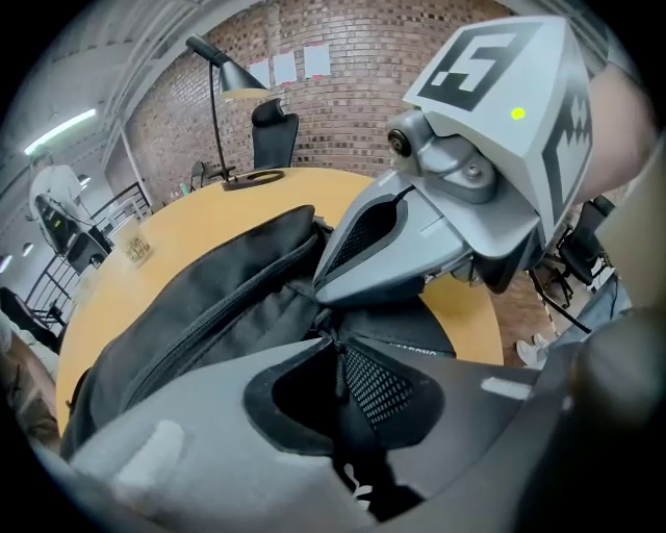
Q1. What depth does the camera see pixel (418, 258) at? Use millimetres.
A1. 86

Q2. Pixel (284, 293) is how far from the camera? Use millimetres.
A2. 105

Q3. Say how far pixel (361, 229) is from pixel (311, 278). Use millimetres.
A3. 56

